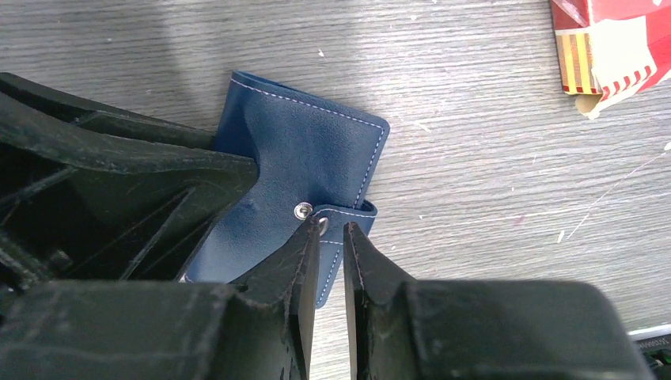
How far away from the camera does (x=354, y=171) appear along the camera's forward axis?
0.158 meters

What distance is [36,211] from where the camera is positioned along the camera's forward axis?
7.5 cm

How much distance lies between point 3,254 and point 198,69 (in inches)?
4.19

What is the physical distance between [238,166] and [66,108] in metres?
0.056

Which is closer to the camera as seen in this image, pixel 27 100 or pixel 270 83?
pixel 27 100

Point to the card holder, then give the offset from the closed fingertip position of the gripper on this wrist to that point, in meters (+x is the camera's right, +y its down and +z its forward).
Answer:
(305,158), offset (-0.011, -0.031, 0.003)

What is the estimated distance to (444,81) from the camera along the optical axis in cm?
16.8

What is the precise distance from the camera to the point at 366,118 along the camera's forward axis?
0.152 m

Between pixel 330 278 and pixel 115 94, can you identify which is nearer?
pixel 115 94

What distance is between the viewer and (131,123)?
112 mm

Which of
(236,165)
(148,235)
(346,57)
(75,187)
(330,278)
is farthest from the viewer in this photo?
(330,278)

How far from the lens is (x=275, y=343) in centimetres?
5.5

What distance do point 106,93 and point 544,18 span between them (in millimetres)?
205

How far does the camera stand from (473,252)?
0.210 meters

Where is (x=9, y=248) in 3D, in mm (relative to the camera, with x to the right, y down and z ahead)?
(-63, 11, 65)

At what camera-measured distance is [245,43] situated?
5.80 inches

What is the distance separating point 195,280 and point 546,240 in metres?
0.209

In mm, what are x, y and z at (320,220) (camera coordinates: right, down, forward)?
(-8, 14, 160)
